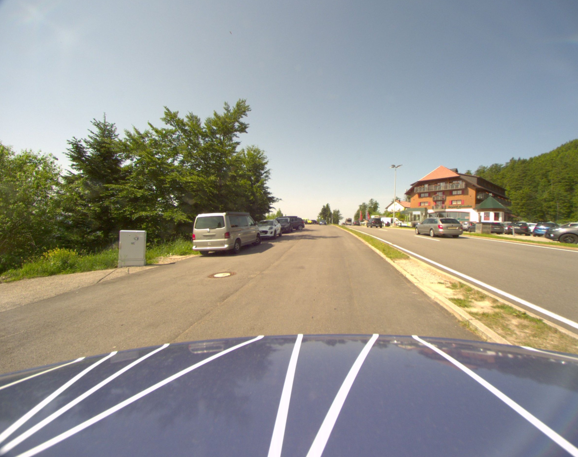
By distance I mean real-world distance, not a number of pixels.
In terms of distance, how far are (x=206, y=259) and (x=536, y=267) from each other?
12093 millimetres

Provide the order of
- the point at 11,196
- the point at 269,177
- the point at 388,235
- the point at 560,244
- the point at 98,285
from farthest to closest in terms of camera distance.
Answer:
the point at 269,177
the point at 388,235
the point at 560,244
the point at 11,196
the point at 98,285

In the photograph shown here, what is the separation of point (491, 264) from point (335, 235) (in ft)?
42.8

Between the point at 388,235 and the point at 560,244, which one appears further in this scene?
the point at 388,235

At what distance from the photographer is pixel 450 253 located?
30.7ft

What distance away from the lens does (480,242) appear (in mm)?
12967

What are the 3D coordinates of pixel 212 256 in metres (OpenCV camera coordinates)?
(-3.66, 1.36, 11.13)

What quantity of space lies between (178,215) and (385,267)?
11.4 m

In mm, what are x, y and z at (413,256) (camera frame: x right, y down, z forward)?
(5008, 1131, 8703)

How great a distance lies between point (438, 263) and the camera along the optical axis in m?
7.32

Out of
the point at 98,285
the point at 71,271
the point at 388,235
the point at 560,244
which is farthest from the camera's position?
the point at 388,235

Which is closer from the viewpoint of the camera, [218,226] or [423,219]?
[218,226]

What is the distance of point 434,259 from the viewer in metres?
8.12

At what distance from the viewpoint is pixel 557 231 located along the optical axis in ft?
39.1

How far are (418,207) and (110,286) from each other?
80.6 meters

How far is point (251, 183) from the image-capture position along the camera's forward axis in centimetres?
2522

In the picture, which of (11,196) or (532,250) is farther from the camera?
(11,196)

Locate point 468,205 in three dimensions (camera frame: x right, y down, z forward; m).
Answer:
(51.11, -6.53, 60.54)

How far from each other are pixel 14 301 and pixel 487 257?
1431 centimetres

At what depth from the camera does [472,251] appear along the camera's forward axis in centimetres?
968

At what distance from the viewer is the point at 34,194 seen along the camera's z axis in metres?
9.60

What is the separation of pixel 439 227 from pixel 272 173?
16.5 meters

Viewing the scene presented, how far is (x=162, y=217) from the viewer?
1438cm
